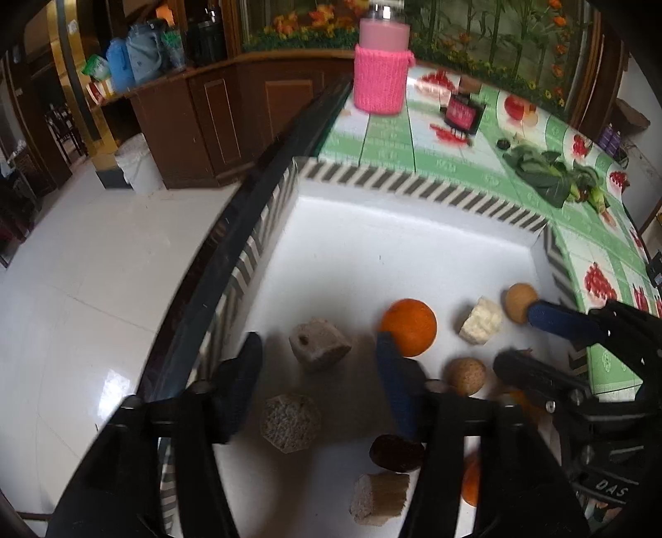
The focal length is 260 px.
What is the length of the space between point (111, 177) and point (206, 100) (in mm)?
1171

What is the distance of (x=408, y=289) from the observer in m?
0.157

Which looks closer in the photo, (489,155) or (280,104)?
(489,155)

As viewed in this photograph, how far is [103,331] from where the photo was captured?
2.894 ft

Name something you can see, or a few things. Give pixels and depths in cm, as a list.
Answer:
- white tray (372, 248): 17.5 cm
- grey chunk (320, 344): 10.8 cm
- orange (408, 327): 11.8 cm

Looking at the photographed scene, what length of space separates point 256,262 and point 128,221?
1666mm

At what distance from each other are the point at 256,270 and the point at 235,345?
1.78 inches

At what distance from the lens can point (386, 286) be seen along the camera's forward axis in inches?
6.25

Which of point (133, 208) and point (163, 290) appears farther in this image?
point (133, 208)

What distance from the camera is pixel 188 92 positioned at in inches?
33.53

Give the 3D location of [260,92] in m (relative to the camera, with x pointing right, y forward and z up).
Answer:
(-0.288, 1.005, 0.876)

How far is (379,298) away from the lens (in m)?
0.154

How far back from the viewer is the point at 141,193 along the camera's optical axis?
4.530 feet

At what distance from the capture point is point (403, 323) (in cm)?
11.9

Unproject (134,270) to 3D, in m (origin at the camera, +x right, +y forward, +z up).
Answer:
(-0.958, 1.076, 0.007)

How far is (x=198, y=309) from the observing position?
0.146 meters

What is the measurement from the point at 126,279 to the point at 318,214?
4.308 ft

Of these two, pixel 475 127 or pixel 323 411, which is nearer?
pixel 323 411
